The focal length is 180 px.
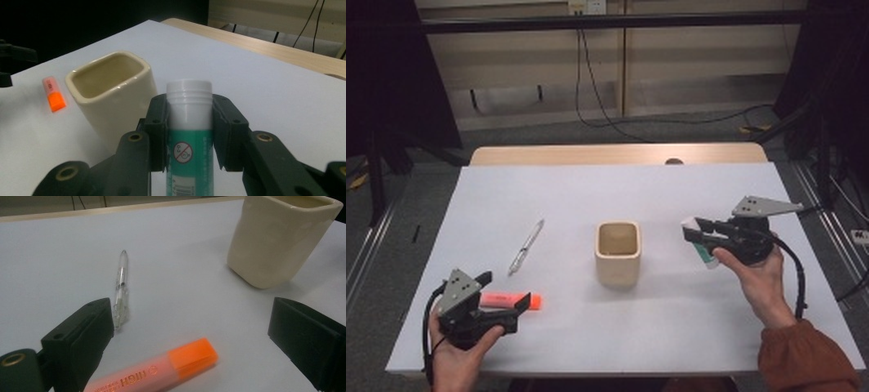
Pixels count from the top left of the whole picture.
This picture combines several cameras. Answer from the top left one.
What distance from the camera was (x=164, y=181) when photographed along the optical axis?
203 millimetres

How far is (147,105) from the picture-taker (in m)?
0.20

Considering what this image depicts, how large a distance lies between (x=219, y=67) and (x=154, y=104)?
0.952ft

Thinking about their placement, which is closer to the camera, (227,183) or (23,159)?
(227,183)

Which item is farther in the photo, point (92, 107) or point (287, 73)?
point (287, 73)

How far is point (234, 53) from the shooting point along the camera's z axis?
0.39m

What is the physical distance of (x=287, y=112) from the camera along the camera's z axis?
9.85 inches

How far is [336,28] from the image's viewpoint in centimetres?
108.5

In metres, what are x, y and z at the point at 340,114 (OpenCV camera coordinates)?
(0.224, 0.022, 0.236)

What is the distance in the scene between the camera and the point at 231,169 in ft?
0.24

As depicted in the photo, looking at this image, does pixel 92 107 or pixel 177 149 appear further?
pixel 92 107

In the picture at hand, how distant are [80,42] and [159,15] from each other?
1.551 ft

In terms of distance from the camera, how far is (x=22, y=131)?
0.973 feet

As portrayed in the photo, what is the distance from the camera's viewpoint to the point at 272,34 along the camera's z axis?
1801mm

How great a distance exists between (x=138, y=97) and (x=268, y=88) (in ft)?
0.73

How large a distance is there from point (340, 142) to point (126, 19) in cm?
92.9

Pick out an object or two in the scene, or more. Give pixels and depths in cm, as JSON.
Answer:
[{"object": "glue stick", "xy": [187, 135], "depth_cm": 8.4}]

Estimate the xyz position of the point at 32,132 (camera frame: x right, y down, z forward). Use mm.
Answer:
(-232, 58, 292)
